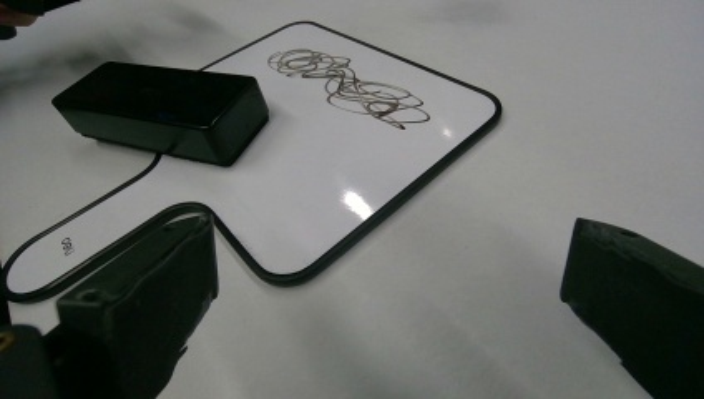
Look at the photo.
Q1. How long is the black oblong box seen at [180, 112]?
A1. ~12.9 cm

